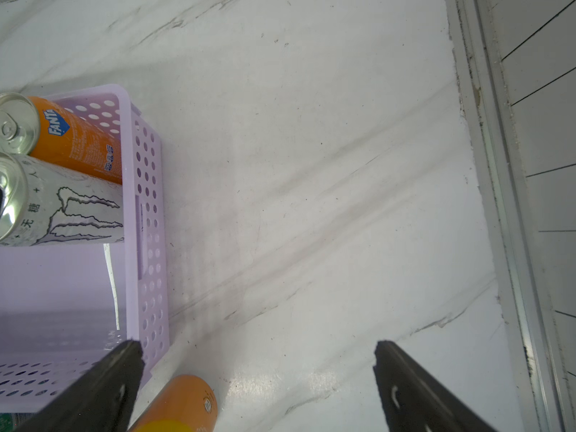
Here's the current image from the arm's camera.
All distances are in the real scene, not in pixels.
If I drew a straight line from the point at <109, 39> to the point at <519, 336>, how long would it be? -> Somewhere around 56.2 cm.
What's the camera's distance to the point at <394, 119>? -> It's roughly 28.1 cm from the lens.
Compute the depth of the point at <538, 97> in camera coordinates. -> 29.0 cm or so.
